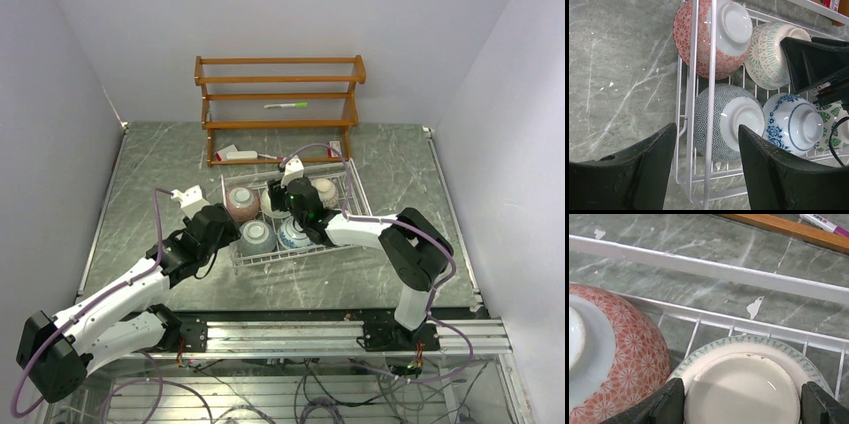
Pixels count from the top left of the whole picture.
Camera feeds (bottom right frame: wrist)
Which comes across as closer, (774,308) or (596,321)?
(596,321)

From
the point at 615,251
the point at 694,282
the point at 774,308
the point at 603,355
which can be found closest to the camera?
the point at 603,355

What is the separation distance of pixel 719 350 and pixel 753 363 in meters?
0.03

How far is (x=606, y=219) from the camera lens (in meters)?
0.35

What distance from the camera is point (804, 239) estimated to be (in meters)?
0.29

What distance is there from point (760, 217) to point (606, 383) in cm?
20.2

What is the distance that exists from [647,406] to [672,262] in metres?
0.10

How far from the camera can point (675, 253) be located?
0.32 meters

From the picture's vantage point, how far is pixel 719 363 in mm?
149

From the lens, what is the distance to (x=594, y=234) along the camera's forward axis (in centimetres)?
34.6

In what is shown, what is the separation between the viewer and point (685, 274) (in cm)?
30.8

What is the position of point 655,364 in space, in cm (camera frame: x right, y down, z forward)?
(-3.2, 2.7, 19.3)

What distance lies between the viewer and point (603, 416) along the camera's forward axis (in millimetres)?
171

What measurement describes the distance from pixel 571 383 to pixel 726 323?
13.4 cm

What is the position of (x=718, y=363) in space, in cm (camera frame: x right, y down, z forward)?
(0.5, 2.1, 14.9)

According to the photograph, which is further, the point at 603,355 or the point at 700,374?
the point at 603,355

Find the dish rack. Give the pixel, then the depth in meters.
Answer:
(816, 286), 0.161 meters

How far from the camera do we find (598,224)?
0.35 metres
